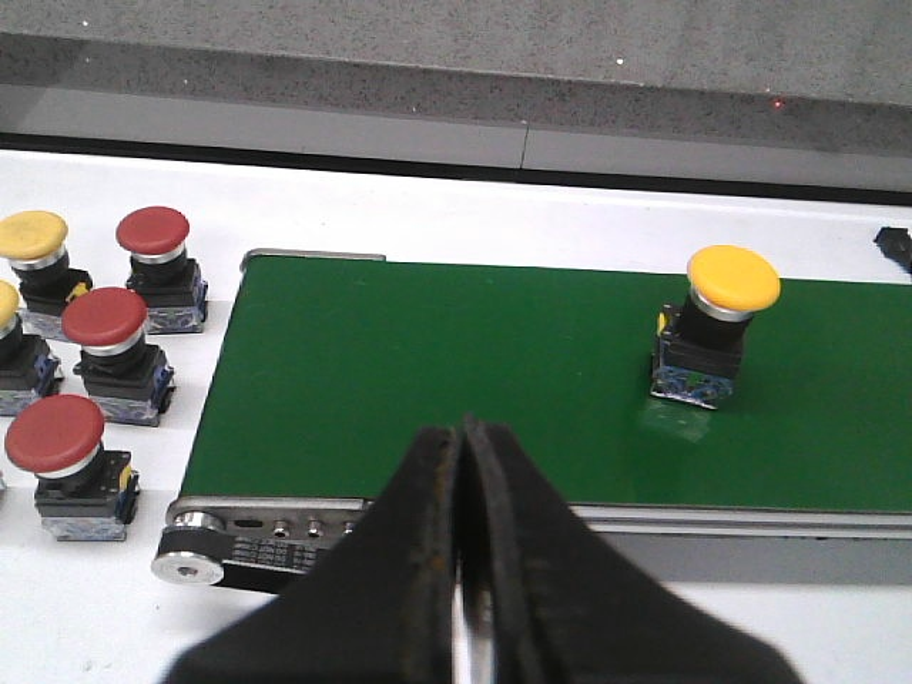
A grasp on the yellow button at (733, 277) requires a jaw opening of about 3.8 centimetres.
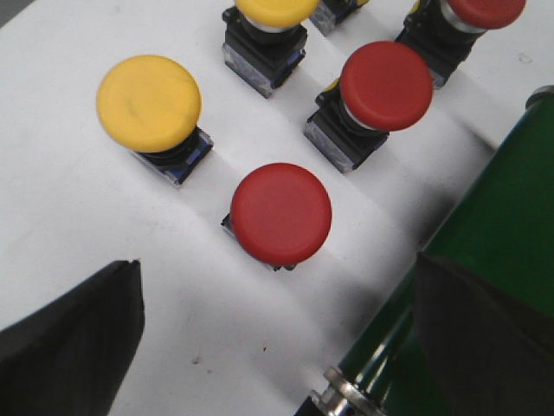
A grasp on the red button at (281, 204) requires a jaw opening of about 3.7 centimetres.
